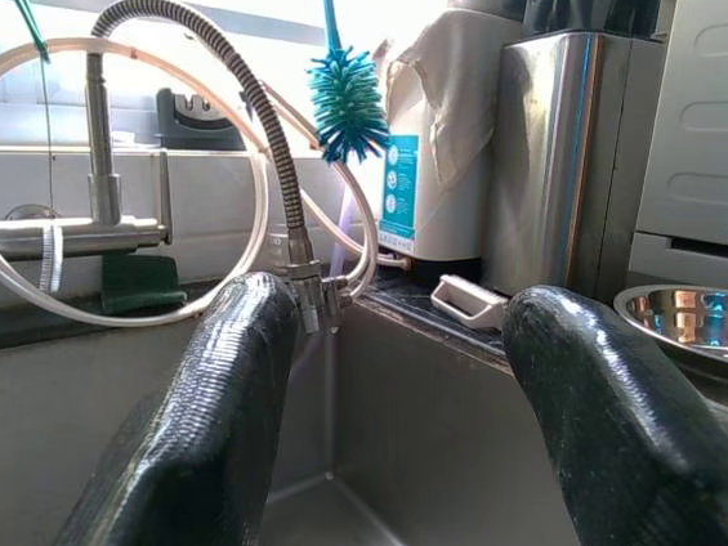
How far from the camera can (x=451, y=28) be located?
0.47 metres

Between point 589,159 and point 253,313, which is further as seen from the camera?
point 589,159

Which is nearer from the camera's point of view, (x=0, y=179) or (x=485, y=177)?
(x=0, y=179)

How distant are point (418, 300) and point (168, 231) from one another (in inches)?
9.00

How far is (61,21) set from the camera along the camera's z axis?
18.70 inches

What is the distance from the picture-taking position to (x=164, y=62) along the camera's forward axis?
0.41m

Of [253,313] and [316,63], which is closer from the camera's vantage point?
[253,313]

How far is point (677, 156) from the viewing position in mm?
632

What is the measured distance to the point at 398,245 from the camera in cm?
55.3

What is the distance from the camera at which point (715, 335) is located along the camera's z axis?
1.114ft

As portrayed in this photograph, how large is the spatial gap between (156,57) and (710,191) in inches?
24.03

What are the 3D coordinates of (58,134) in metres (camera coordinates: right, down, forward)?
(-0.251, -0.114, 0.428)

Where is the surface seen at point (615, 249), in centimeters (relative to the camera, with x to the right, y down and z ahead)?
(22.1, -2.2, 45.6)

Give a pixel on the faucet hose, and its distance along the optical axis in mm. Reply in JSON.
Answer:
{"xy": [277, 161], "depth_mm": 371}

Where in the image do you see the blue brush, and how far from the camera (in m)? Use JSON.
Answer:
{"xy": [344, 102], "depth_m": 0.402}

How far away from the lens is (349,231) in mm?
552

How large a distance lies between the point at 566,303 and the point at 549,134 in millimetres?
385

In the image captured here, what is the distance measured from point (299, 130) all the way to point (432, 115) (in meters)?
0.15

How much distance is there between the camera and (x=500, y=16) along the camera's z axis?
47.4 centimetres
